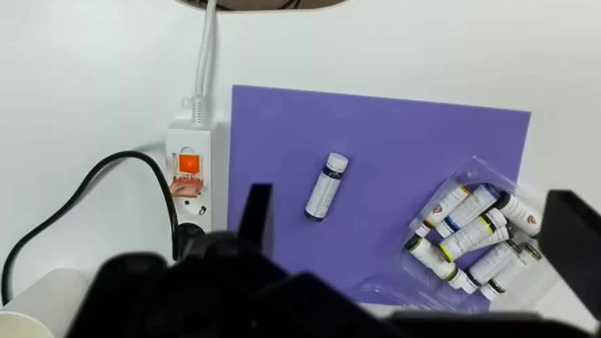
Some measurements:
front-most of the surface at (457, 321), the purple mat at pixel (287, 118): the surface at (457, 321)
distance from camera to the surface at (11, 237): 62 cm
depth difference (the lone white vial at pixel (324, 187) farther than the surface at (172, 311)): 44 cm
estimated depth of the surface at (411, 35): 51 cm
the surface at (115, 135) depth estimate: 56 cm
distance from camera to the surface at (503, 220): 54 cm
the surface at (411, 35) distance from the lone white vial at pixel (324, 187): 19 cm
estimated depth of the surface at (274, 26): 52 cm
